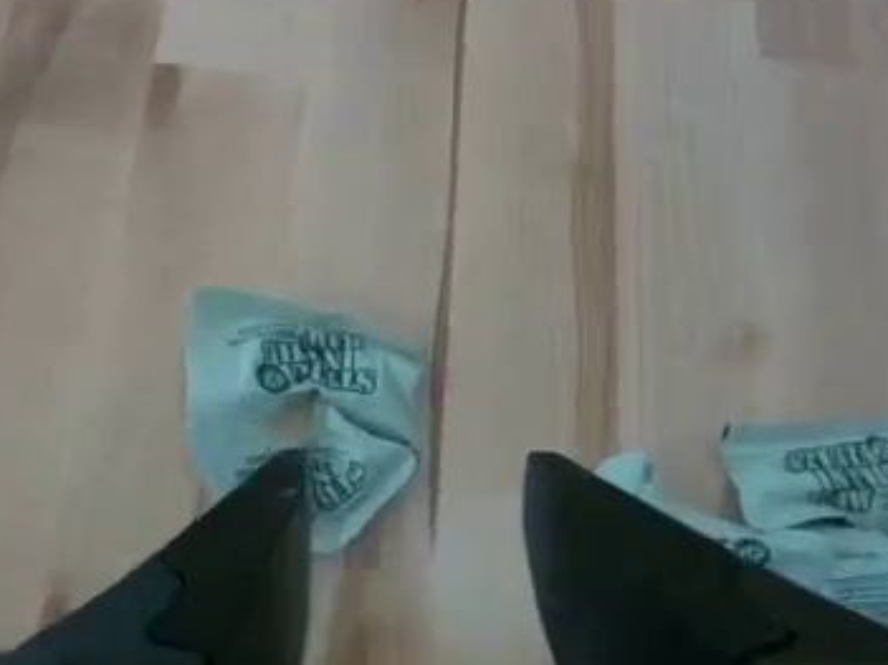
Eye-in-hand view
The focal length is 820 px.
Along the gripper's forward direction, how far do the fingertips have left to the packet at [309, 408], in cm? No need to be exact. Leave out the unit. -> 8
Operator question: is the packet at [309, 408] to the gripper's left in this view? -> Yes.
